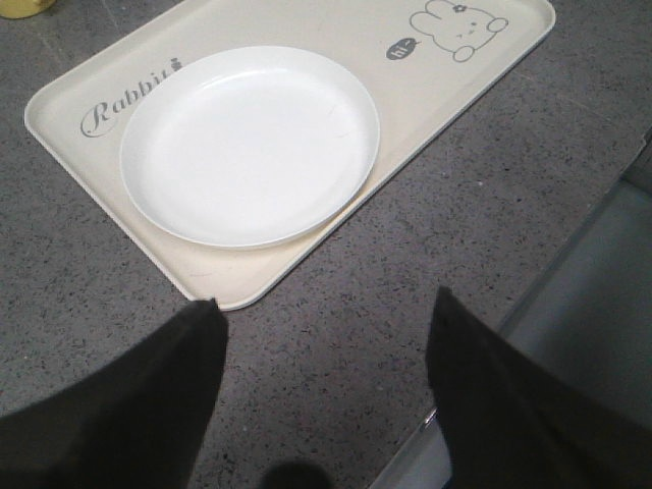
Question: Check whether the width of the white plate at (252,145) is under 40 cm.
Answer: yes

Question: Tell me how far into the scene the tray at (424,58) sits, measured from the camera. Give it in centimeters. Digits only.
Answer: 41.1

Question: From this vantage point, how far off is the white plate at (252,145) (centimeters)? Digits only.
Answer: 37.1

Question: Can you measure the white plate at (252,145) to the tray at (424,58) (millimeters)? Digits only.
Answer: 160

